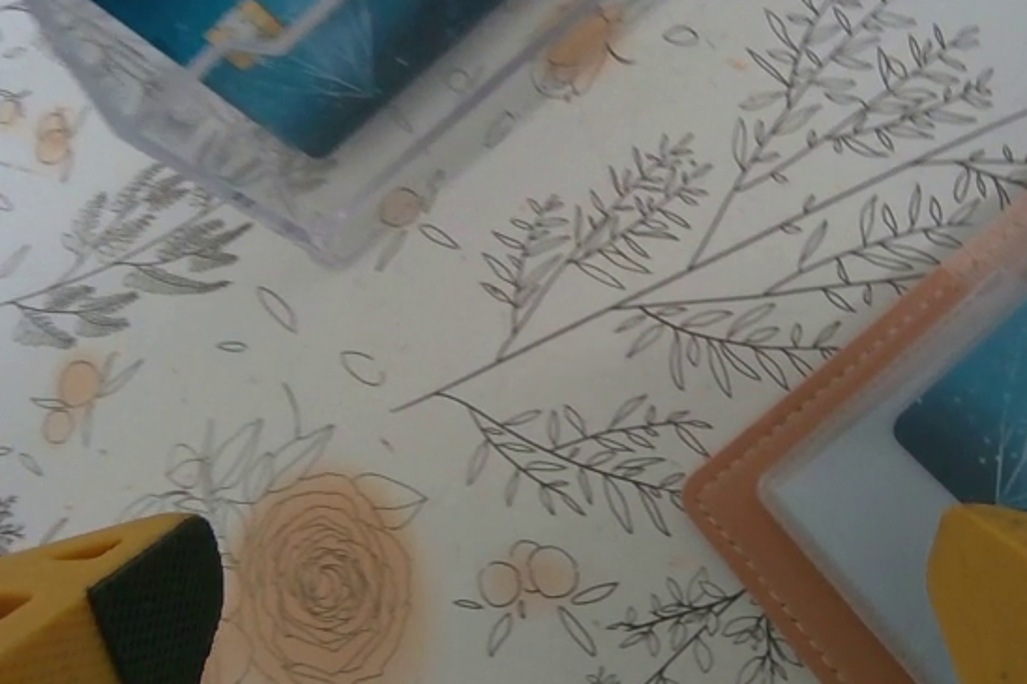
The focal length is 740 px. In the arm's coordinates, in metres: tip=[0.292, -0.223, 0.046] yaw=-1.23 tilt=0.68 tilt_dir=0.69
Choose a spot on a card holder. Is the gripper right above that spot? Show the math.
Card holder: at (866, 647)
Going straight down, the gripper lands at: (632, 506)
Error right in the picture ≈ 0.037 m
Error up in the picture ≈ -0.022 m
Picture right, in the arm's axes = (cos(yaw), sin(yaw)) = (cos(-1.23), sin(-1.23)) = (0.334, -0.942)
Picture up, in the arm's axes = (-sin(yaw), cos(yaw)) = (0.942, 0.334)
Move = error right × picture right + error up × picture up = 0.037 × (0.334, -0.942) + (-0.022) × (0.942, 0.334) = (-0.008, -0.042) m
Target = tip + move = (0.292, -0.223) + (-0.008, -0.042) = (0.284, -0.265) m
Length of the move = √((-0.008)² + (-0.042)²) = 0.043 m
Lined up (within 0.02 m)? 0.043 ≥ 0.02, so no
